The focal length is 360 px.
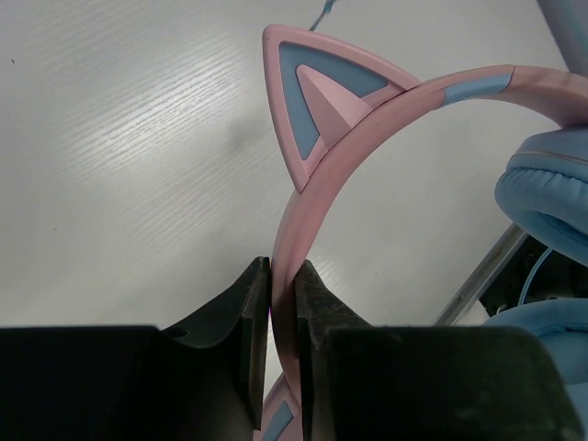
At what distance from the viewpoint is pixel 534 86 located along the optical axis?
0.396 feet

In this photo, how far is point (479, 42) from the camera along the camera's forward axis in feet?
1.494

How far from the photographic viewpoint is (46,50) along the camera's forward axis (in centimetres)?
25.9

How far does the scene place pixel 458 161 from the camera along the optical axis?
1.409 feet

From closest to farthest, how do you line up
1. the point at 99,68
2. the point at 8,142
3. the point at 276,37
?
the point at 276,37, the point at 8,142, the point at 99,68

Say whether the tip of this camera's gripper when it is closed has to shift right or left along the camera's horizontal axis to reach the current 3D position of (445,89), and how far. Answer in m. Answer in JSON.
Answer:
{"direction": "right", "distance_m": 0.054}

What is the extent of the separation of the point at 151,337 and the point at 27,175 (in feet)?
0.909

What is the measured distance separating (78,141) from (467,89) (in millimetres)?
263

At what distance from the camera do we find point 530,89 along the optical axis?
12.2 cm

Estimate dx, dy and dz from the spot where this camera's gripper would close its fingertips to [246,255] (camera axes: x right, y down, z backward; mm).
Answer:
(-38, 10, -165)

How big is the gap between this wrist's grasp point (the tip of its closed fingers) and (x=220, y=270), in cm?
16.6

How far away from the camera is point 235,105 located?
1.039 ft

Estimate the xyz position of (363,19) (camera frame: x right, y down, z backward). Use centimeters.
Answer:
(7.1, -21.9, -38.0)

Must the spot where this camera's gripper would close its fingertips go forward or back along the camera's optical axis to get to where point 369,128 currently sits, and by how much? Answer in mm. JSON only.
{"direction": "back", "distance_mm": 32}

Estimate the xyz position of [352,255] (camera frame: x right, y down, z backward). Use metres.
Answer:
(0.056, 0.030, -0.359)

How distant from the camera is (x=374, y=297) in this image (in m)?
0.368

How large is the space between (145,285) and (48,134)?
0.426 ft

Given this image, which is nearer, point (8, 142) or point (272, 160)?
point (8, 142)

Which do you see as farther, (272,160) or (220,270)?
(272,160)

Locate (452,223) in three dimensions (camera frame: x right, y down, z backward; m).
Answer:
(0.183, -0.002, -0.420)

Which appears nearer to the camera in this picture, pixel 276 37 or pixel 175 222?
pixel 276 37

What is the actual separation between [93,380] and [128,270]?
26.8cm

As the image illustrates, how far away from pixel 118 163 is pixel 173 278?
99mm

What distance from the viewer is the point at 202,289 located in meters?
0.296

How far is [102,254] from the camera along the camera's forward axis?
26.7 cm

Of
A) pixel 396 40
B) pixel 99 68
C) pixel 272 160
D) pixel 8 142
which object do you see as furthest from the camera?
pixel 396 40

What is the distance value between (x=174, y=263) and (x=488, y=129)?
0.411m
